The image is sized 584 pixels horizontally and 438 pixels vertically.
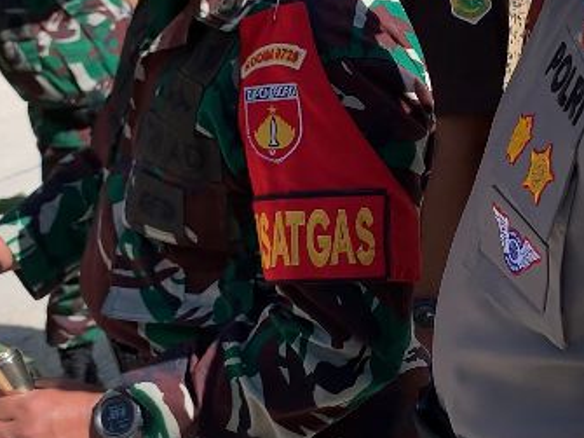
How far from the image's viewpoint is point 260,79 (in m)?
1.68

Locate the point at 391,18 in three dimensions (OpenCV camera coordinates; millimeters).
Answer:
(112, -225, 1747)

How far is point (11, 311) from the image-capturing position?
4.57m

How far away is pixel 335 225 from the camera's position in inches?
64.7

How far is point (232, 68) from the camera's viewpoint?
175 cm

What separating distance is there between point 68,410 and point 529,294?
67 centimetres

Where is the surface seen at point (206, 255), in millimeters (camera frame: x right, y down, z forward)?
(-100, 43, 1837)

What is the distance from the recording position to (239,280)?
6.01 feet

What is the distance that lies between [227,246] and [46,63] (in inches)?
72.1

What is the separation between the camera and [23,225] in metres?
2.24

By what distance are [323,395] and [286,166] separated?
0.25 m

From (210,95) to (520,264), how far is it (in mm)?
631

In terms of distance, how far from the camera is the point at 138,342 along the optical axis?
194cm

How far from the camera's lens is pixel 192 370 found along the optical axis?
5.68 ft

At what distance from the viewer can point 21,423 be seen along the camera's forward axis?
5.47ft

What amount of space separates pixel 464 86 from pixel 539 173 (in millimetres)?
1476

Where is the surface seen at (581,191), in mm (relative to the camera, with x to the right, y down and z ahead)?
(214, -21, 1157)
